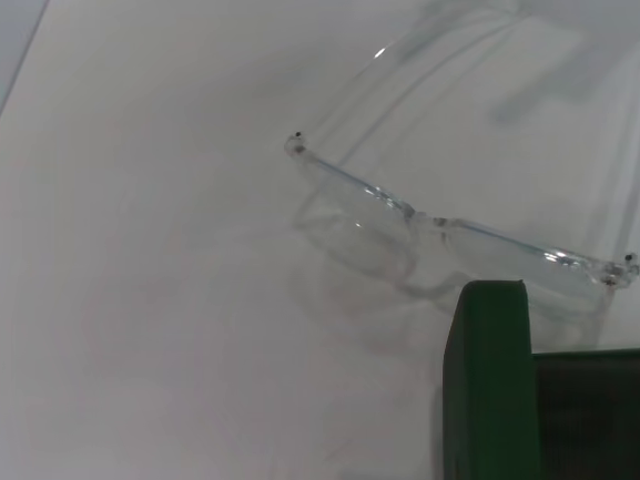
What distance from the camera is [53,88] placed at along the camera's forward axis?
1.401 ft

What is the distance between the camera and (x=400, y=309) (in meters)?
0.266

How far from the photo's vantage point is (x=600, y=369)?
0.725 feet

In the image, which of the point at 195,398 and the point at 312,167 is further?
the point at 312,167

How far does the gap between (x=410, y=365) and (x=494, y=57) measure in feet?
0.504

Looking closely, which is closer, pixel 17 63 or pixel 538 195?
pixel 538 195

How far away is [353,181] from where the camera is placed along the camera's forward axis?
307 millimetres

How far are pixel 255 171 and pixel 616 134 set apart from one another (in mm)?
161

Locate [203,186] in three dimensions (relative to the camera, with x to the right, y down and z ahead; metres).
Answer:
(-0.058, -0.027, 0.338)

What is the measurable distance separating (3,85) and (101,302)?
0.654 ft

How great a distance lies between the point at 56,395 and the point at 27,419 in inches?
0.63

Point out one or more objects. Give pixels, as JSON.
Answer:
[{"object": "clear glasses", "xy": [456, 236]}, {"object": "green case", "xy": [489, 392]}]

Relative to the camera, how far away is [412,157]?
0.992 ft

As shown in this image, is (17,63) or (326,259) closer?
(326,259)

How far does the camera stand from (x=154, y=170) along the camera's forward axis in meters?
0.357

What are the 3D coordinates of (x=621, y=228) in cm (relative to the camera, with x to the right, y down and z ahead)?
(11.1, -0.4, 25.2)

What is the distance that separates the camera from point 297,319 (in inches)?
11.01

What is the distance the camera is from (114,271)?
0.329 meters
